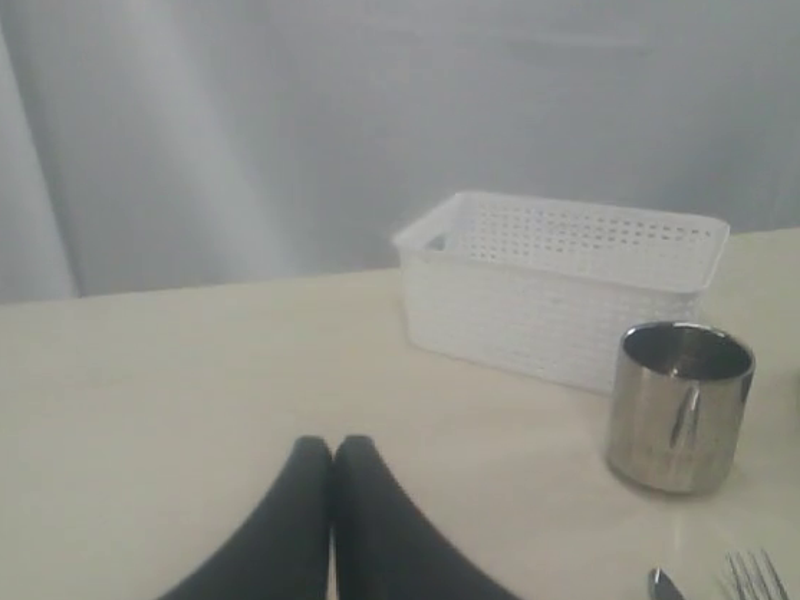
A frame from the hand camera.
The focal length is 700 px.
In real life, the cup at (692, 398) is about 0.096 m long.
